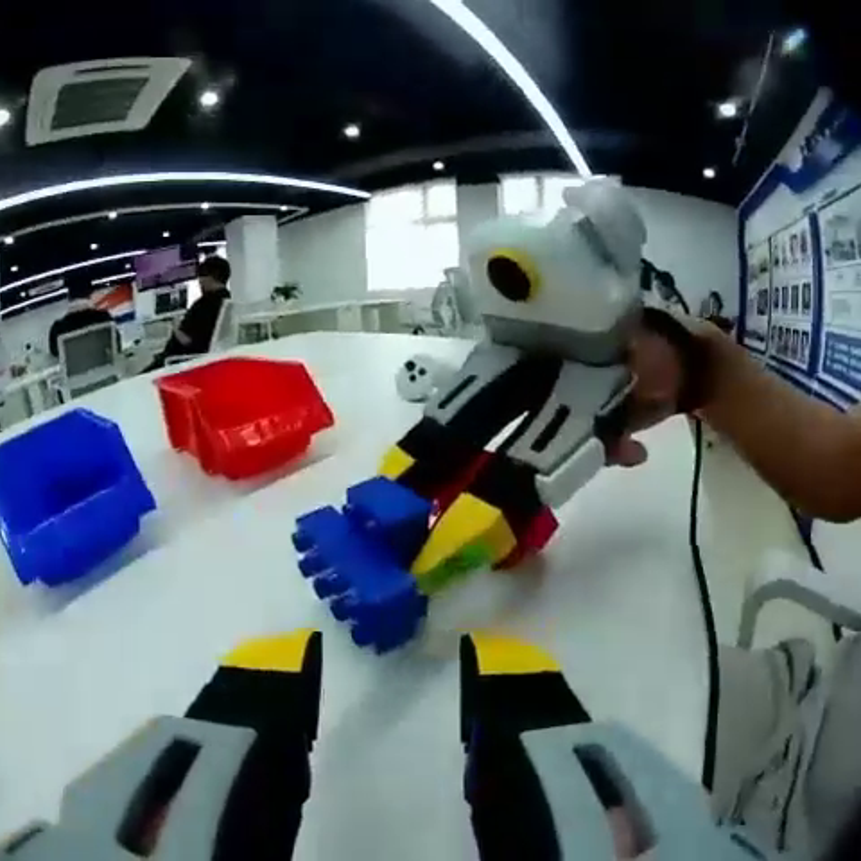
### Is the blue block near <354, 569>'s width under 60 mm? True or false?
True.

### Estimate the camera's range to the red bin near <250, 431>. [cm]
29 cm.

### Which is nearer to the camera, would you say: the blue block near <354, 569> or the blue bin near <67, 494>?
The blue block.

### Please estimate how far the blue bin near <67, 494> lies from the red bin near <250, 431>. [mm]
198 mm.

